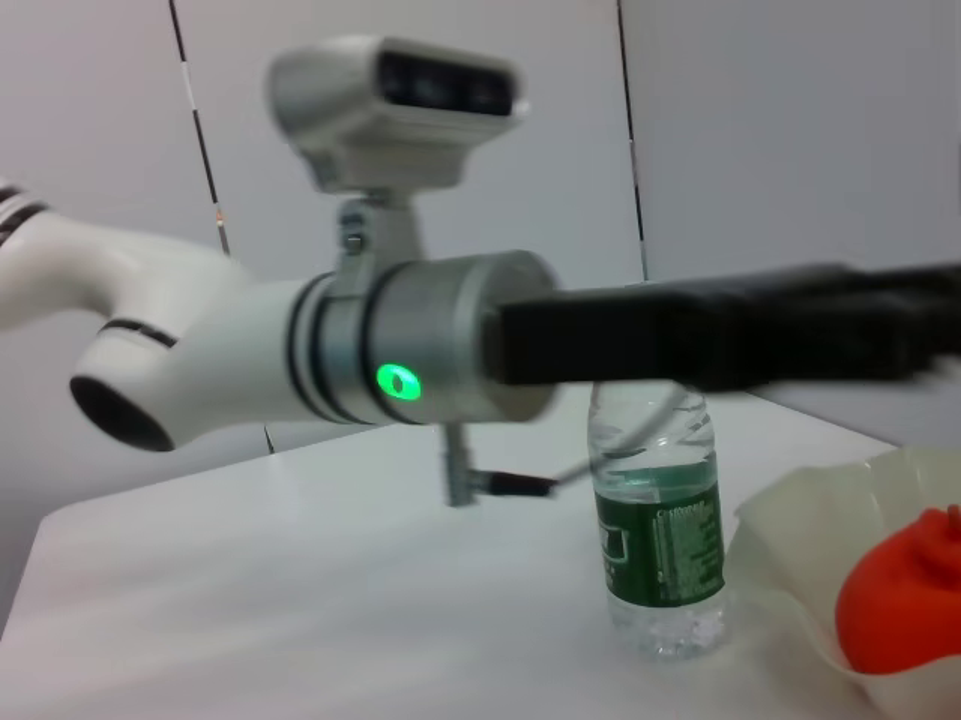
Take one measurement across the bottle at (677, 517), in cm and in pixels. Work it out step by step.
True span ≈ 5.6 cm
Opposite edges: (600, 524), (720, 514)
Span in pixels = √((720 − 600)² + (524 − 514)²) = 120 px
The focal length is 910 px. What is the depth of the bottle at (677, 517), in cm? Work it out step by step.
Distance from the camera = focal length × true span ÷ span in pixels = 910 × 5.6 ÷ 120 = 42.5 cm
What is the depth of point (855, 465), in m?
0.490
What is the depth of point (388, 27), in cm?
81.2
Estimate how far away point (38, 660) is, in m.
0.528
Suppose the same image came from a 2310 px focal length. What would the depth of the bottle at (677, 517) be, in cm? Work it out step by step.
Distance from the camera = focal length × true span ÷ span in pixels = 2310 × 5.6 ÷ 120 = 107.8 cm
